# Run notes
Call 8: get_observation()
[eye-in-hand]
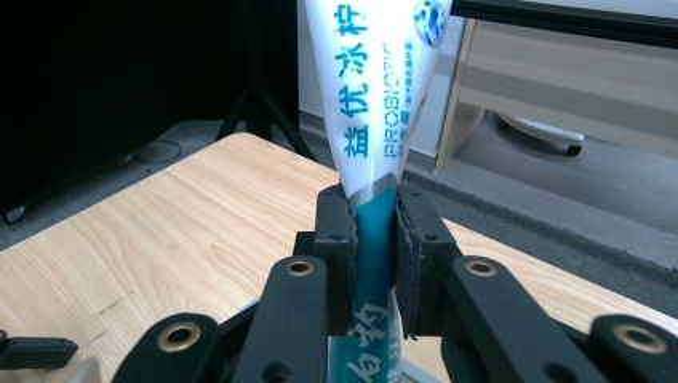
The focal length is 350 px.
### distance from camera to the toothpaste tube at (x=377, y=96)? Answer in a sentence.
The depth at the toothpaste tube at (x=377, y=96) is 0.09 m.

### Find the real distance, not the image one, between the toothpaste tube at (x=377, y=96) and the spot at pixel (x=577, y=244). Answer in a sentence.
The toothpaste tube at (x=377, y=96) and the spot at pixel (x=577, y=244) are 1.36 m apart.

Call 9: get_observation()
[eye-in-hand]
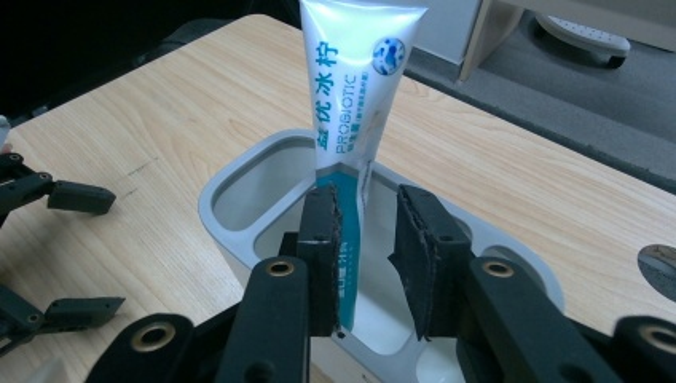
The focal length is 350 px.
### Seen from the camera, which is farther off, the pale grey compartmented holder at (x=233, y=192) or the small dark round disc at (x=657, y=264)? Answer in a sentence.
Of the pale grey compartmented holder at (x=233, y=192) and the small dark round disc at (x=657, y=264), the more distant from the viewpoint is the small dark round disc.

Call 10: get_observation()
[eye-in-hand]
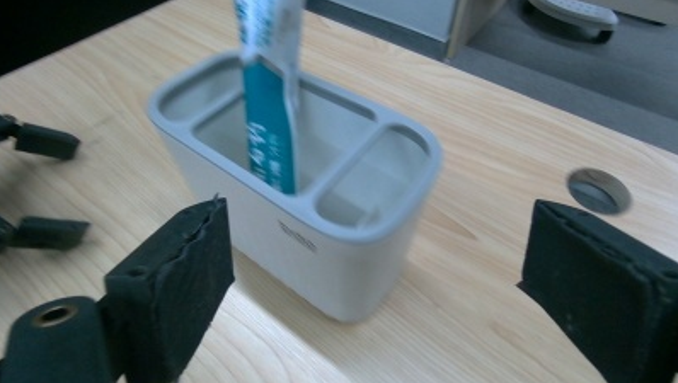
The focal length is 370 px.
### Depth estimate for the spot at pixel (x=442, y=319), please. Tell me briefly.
The depth of the spot at pixel (x=442, y=319) is 0.24 m.

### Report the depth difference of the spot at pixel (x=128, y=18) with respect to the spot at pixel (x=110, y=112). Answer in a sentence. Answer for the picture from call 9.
The spot at pixel (x=128, y=18) sits deeper in the scene than the spot at pixel (x=110, y=112), by 0.87 m.

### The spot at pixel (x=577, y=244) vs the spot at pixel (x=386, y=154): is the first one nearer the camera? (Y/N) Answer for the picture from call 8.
N

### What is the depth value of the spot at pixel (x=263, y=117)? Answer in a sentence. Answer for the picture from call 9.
The distance from the camera to the spot at pixel (x=263, y=117) is 0.36 m.

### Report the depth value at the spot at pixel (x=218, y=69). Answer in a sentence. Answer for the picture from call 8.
The distance between the camera and the spot at pixel (x=218, y=69) comes out to 1.54 m.

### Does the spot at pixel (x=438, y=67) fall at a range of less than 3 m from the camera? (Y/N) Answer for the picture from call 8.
Y

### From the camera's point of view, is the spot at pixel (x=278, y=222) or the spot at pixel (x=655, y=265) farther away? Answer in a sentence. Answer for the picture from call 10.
In terms of distance to the camera, between the spot at pixel (x=655, y=265) and the spot at pixel (x=278, y=222) the larger belongs to the spot at pixel (x=278, y=222).

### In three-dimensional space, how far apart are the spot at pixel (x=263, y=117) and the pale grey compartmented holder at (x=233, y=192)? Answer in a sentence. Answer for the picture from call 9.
The 3D distance between the spot at pixel (x=263, y=117) and the pale grey compartmented holder at (x=233, y=192) comes to 0.20 m.

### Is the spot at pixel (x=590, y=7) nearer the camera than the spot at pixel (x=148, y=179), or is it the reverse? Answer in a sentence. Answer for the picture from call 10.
Looking at the spot at pixel (x=590, y=7) and the spot at pixel (x=148, y=179), what sits nearer the lens is the spot at pixel (x=148, y=179).

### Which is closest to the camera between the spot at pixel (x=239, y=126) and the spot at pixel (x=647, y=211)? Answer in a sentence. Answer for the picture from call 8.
Weighing the spot at pixel (x=239, y=126) against the spot at pixel (x=647, y=211) for camera distance, the nearer is the spot at pixel (x=647, y=211).

